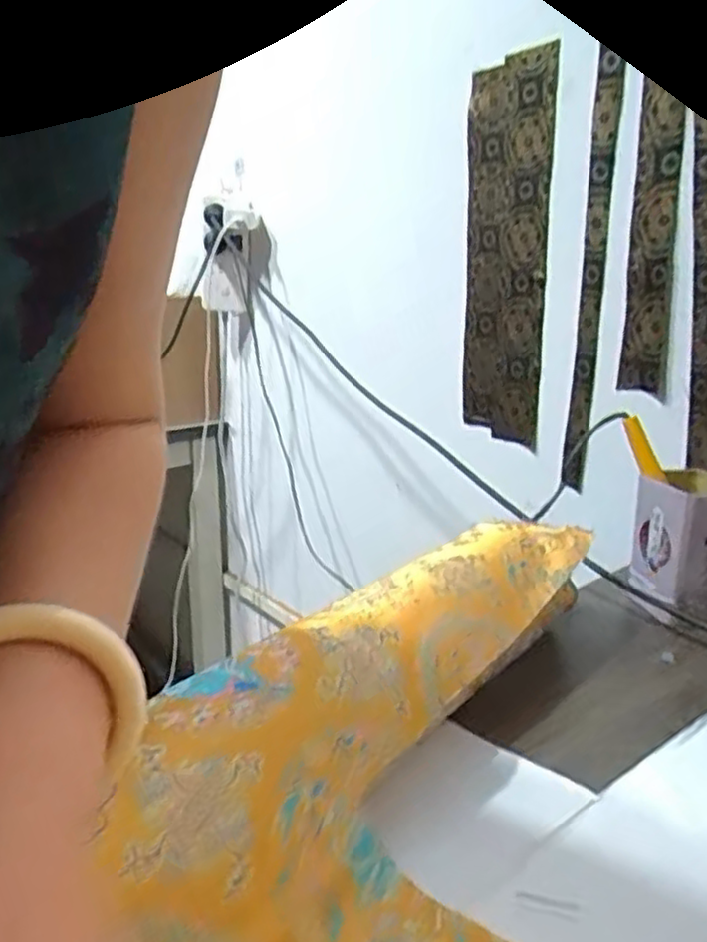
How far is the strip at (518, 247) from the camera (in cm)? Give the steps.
Edge pixels: (515, 51), (492, 437)
Physical size ≈ 40.5 cm
Apparent size = sqrt((515 - 492)^2 + (437 - 51)^2) = 387 px
Focal length ≈ 730 px
Distance from the camera = focal length * physical size / apparent size = 730 * 40.5 / 387 = 76.4 cm
